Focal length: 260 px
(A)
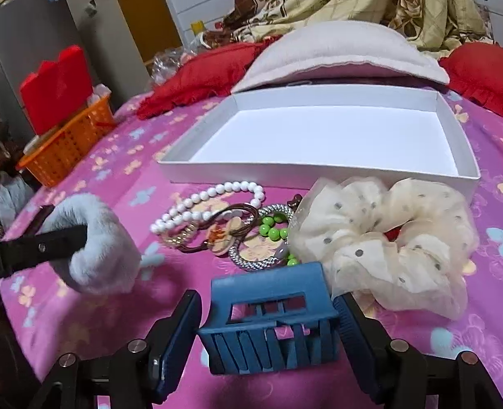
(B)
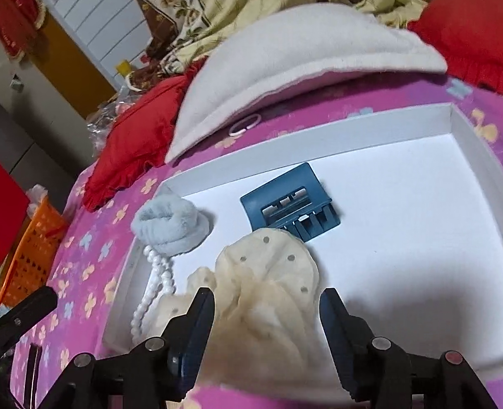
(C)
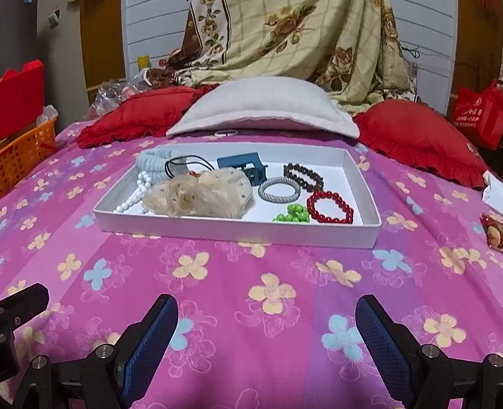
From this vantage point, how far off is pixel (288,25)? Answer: 86.7 cm
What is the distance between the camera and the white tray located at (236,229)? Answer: 26.4 cm
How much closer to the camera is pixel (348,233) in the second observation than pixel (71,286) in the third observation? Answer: 4.0 cm
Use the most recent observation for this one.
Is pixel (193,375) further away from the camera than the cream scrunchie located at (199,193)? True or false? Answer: False
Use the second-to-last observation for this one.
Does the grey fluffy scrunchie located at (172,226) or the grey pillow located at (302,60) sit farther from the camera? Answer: The grey pillow
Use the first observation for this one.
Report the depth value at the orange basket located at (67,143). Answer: 51.5 cm
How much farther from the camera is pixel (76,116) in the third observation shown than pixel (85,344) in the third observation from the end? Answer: 121.4 cm
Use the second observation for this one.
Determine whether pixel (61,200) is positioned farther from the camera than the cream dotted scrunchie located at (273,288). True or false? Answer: True
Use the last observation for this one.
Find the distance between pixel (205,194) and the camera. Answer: 27.1 cm
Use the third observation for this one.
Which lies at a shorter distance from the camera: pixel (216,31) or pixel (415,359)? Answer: Pixel (415,359)
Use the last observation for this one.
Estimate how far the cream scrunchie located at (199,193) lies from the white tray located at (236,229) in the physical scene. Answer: 5.5 cm
